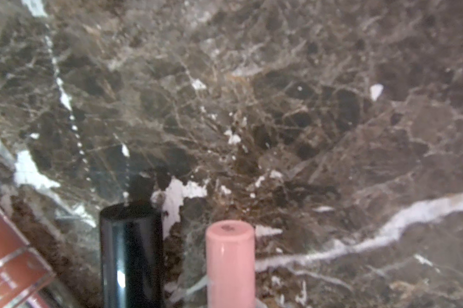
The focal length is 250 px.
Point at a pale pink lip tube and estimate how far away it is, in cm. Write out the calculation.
Location: (228, 234)
Opposite edges: (207, 303), (255, 302)
Span in the image = √((255 - 207)² + (303 - 302)²) = 48 px
True span ≈ 1.6 cm
Distance from the camera = focal length × true span / span in the image = 250 × 1.6 / 48 = 8.3 cm
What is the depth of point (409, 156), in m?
0.088
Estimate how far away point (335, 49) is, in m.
0.084
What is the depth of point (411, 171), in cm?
8.9
